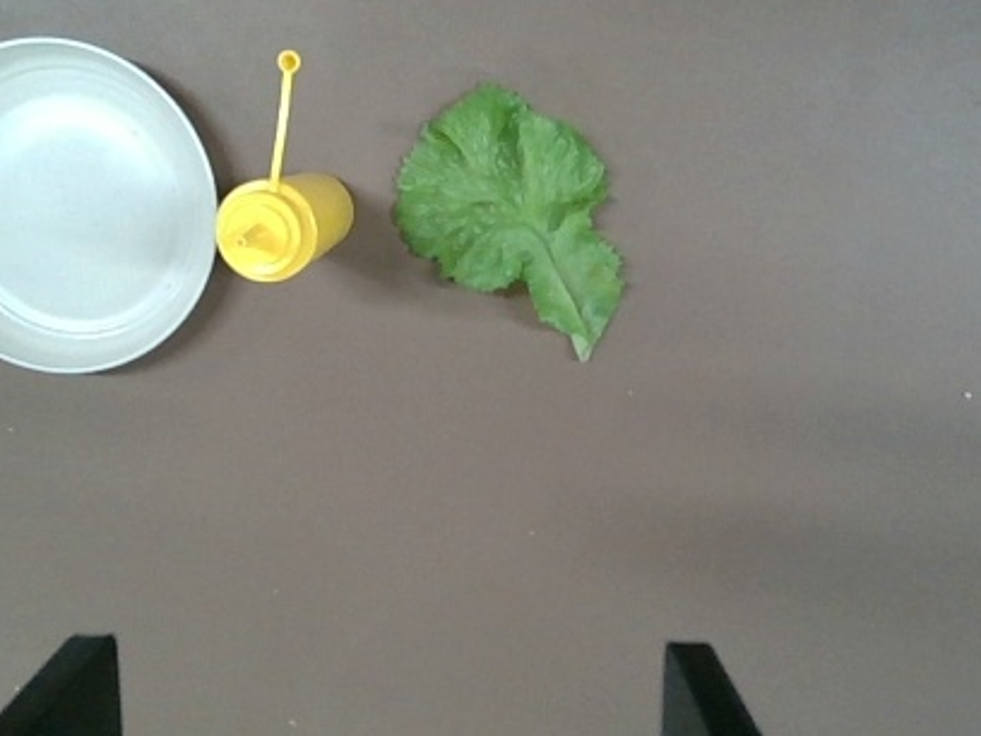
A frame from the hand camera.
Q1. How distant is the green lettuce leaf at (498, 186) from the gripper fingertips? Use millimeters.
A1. About 411 mm.

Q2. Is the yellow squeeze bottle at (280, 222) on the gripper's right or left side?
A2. Left.

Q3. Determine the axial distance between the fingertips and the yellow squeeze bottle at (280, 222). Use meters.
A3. About 0.264 m.

